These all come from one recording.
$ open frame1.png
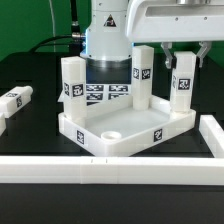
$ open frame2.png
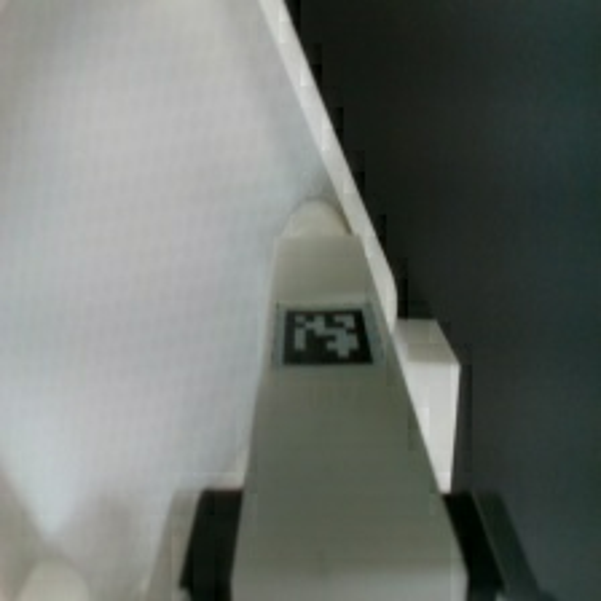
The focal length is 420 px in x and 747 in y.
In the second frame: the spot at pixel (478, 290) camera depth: 19.0 centimeters
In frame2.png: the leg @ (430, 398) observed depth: 16.4 centimeters
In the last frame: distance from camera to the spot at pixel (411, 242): 18.6 centimeters
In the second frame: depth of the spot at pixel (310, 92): 14.7 centimeters
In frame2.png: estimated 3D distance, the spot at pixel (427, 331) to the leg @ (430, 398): 2.4 centimeters
